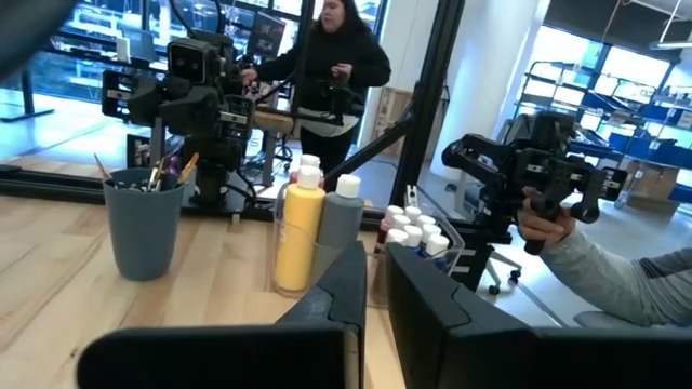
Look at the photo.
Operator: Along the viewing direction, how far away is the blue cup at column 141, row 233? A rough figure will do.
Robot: Its depth is about 40 centimetres.
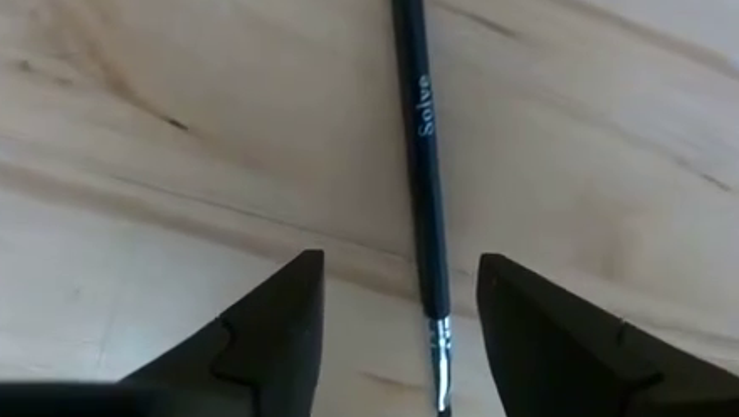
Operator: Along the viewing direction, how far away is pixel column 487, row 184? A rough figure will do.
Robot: Its depth is about 11 centimetres.
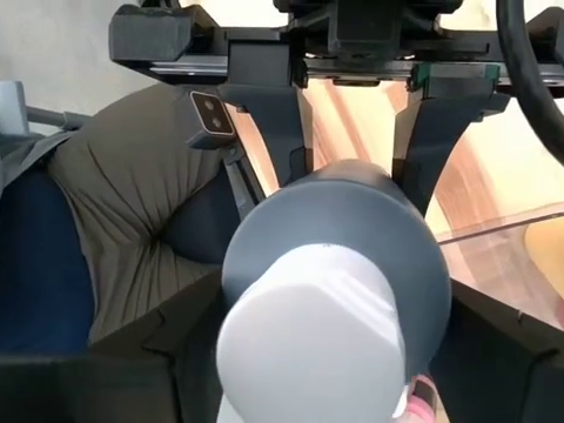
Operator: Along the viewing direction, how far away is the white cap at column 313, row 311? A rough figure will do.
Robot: Its depth is about 6 centimetres.
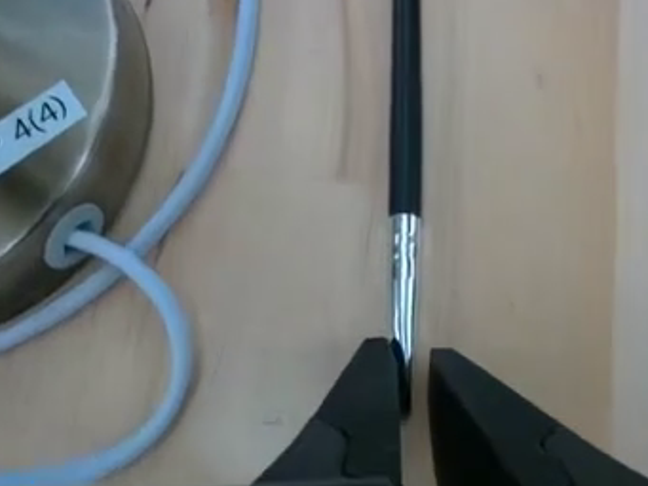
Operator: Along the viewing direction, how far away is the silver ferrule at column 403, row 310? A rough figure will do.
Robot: Its depth is about 9 centimetres.
